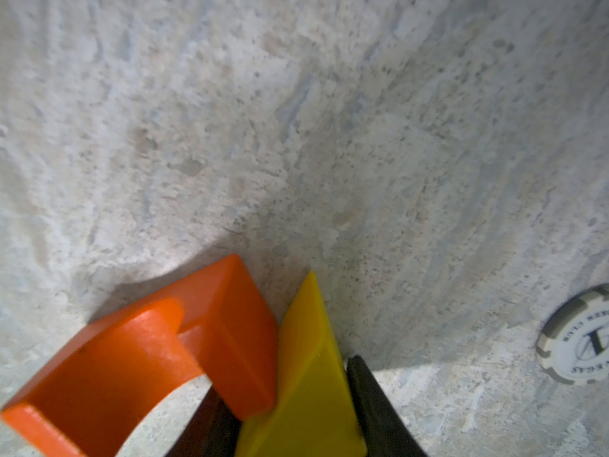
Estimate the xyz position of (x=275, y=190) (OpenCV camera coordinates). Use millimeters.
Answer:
(-9, -10, 74)

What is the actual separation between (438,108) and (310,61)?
3.7 centimetres

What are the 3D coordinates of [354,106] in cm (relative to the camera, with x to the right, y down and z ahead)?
(1.3, -3.1, 7.0)

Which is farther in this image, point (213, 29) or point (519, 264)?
point (519, 264)

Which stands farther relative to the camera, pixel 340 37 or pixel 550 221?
pixel 550 221

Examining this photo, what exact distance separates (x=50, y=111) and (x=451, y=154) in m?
0.109

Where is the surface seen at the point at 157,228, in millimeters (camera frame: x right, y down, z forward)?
(-44, 0, 74)

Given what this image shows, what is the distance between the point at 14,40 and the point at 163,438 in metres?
0.131

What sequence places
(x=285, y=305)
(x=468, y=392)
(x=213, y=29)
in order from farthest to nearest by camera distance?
1. (x=468, y=392)
2. (x=285, y=305)
3. (x=213, y=29)

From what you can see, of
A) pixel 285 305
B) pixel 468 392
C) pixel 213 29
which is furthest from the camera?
pixel 468 392

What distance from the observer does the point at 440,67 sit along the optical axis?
0.070 metres

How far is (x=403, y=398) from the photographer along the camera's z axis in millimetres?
108

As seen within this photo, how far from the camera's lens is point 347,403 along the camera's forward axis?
0.068 metres

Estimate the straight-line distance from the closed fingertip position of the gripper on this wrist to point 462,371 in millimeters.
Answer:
69

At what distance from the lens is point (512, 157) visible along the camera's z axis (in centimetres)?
8.0

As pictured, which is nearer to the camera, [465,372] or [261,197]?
[261,197]

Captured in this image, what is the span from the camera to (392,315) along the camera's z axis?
94 millimetres

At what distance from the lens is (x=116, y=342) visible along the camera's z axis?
6.9 centimetres

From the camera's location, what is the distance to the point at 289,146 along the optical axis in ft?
0.234

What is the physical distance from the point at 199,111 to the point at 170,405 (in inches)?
3.94

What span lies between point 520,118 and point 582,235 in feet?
0.152

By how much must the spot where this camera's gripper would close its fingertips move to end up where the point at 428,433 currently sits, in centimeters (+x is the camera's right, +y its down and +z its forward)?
(6.0, 3.3, 2.1)

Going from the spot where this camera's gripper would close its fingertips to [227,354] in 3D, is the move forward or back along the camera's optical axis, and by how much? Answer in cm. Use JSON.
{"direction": "back", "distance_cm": 3.9}

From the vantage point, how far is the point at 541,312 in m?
0.101

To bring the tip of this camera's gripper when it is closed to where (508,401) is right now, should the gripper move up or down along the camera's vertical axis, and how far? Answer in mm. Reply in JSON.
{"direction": "down", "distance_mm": 18}

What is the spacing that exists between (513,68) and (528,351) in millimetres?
96

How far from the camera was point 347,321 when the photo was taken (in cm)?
9.2
